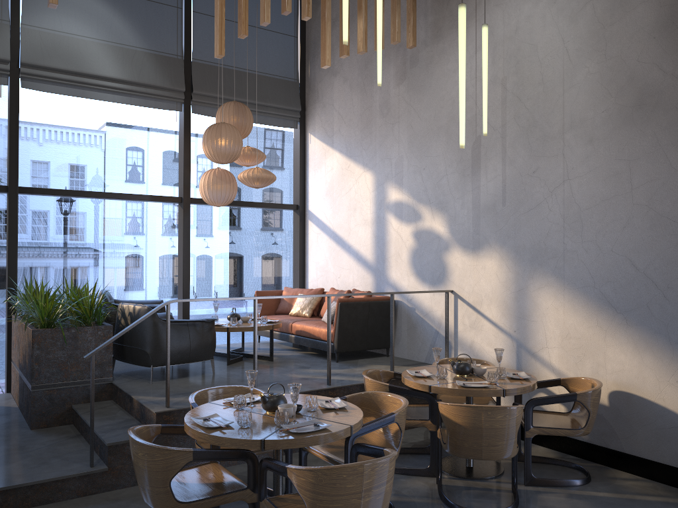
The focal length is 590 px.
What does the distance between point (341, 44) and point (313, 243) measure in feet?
11.1

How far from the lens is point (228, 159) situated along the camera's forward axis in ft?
22.1

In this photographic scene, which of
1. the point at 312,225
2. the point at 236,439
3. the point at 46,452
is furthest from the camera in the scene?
the point at 312,225

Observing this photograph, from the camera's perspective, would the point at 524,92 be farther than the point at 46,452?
Yes

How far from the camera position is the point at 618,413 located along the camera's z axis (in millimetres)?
4827

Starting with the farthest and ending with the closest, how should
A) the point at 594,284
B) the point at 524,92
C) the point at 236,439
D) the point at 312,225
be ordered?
the point at 312,225 > the point at 524,92 > the point at 594,284 > the point at 236,439

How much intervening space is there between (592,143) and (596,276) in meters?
1.14

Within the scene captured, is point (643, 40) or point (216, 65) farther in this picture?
point (216, 65)

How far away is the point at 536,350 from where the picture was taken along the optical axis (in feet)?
18.0

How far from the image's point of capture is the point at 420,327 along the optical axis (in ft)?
22.4

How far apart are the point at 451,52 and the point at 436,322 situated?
299 centimetres

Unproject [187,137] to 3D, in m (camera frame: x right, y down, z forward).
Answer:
(-2.06, -1.59, 7.98)

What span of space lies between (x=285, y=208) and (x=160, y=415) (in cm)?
479

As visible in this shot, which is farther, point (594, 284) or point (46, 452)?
point (594, 284)

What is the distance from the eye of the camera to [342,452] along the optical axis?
3.89 meters

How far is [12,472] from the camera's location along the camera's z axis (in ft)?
13.8

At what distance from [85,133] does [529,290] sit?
2189cm

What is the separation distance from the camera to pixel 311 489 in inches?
107

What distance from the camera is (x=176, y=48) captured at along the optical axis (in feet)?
26.0

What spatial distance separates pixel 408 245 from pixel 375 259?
68 centimetres

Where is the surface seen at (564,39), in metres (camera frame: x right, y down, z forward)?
(2.03, -1.93, 5.28)

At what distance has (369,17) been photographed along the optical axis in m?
7.69

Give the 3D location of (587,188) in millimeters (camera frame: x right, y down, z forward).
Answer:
(2148, -569, 5074)
